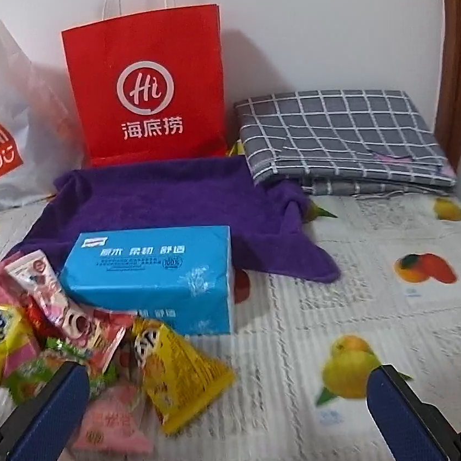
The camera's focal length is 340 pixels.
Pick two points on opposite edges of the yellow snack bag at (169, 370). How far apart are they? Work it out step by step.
Real span ≈ 7.8 cm
Opposite edges: (132, 330), (204, 408)
Span in pixels = sqrt((204 - 132)^2 + (408 - 330)^2) = 106 px
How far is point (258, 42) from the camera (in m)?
0.49
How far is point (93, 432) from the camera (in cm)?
19.9
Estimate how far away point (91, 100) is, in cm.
42.8
